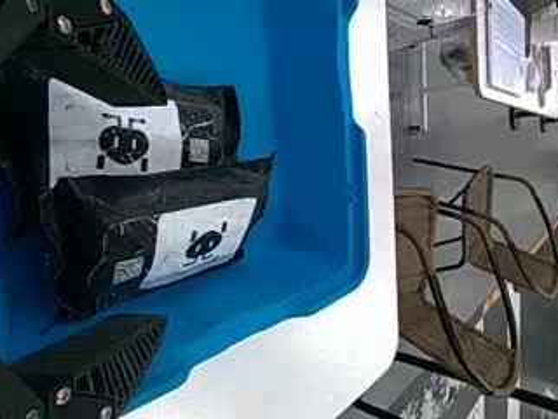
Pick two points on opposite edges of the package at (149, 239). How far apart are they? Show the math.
Actual span ≈ 9.8 cm
Edges: (57, 249), (248, 229)
Span in the image = √((248 - 57)² + (249 - 229)²) = 192 px
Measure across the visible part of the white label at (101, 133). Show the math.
Actual span ≈ 6.4 cm
Edges: (49, 133), (180, 133)
Span in the image = 180 - 49 = 131 px
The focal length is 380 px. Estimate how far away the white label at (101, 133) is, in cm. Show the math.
Distance = focal length · actual span / span in the image = 380 · 6.4 / 131 = 18.6 cm
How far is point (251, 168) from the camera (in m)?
0.225
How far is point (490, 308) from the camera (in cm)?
361.8
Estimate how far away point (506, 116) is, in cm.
377.9
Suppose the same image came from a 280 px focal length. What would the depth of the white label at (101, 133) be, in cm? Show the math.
Distance = focal length · actual span / span in the image = 280 · 6.4 / 131 = 13.7 cm
